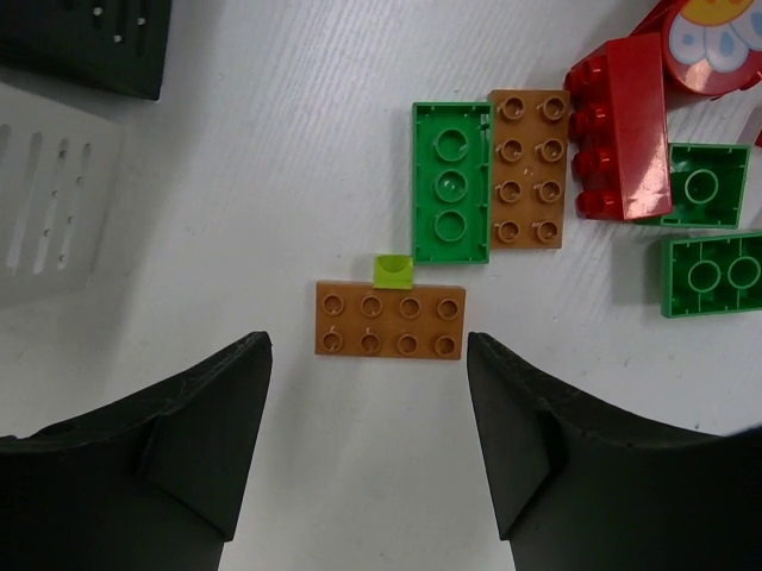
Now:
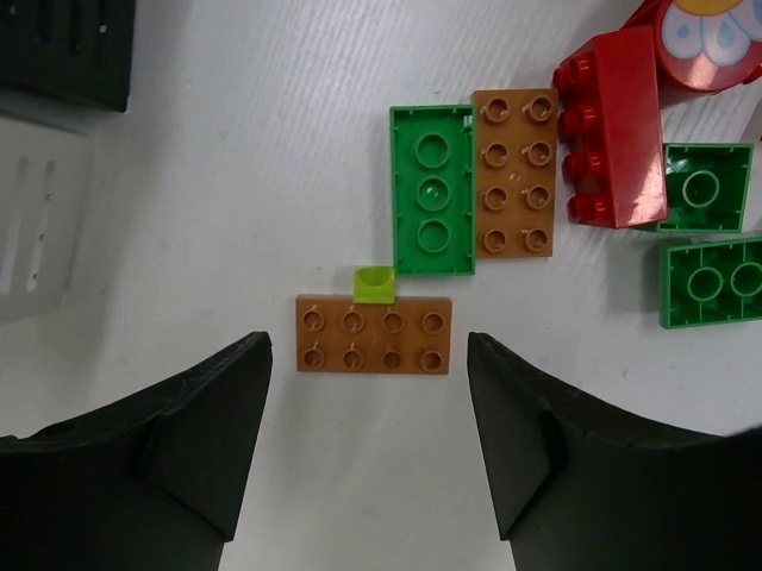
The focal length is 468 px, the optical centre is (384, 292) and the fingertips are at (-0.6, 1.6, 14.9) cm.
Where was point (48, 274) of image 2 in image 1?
[74, 256]
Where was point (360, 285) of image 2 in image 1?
[379, 271]
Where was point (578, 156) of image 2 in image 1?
[588, 153]
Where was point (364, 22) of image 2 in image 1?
[389, 22]
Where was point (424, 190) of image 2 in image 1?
[442, 183]
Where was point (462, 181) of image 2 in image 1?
[478, 174]
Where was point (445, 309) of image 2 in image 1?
[460, 297]
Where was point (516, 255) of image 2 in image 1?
[527, 245]
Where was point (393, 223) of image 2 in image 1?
[412, 212]
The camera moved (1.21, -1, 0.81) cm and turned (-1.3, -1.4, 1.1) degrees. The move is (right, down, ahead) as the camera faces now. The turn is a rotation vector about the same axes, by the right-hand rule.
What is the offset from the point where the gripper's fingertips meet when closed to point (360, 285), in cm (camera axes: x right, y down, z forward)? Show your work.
Same point in image 1: (379, 271)
Lens distortion: small
Corrected for the turn = (379, 271) rotated by (1.3, 1.4, -1.1) degrees = (390, 260)
Parallax in x = 390 - 360 = 30 px
Pixels from centre = 390 - 384 = 6 px
Depth = (focal length · move right - pixels from centre · move ahead) / parallax = (468 · 1.21 - 6 · 0.81) / 30 = (566.28 - 4.86) / 30 = 561.42 / 30 = 18.7 cm
Right of the camera = (x - centre x) · depth / focal length = (360 - 384) · 18.7 / 468 = -1.0 cm
Down from the camera = (y - centre y) · depth / focal length = (285 - 292) · 18.7 / 468 = -0.3 cm
From the fingertips = (right, down, depth) - fingertips = (-1.0, -0.3, 18.7) - (-0.6, 1.6, 14.9) = (-0.4, -1.9, 3.8) cm
Would the fingertips close on that exact spot? no
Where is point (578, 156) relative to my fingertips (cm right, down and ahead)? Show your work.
Same point in image 1: (588, 153)
Lens distortion: small, but the parallax is too slight for a reliable depth
Depth ≈ 17.2 cm
Right of the camera = (x - centre x) · depth / focal length = (578 - 384) · 17.2 / 468 = 7.1 cm
Down from the camera = (y - centre y) · depth / focal length = (156 - 292) · 17.2 / 468 = -5.0 cm
From the fingertips = (right, down, depth) - fingertips = (7.1, -5.0, 17.2) - (-0.6, 1.6, 14.9) = (7.7, -6.6, 2.3) cm
Would the fingertips close on that exact spot? no
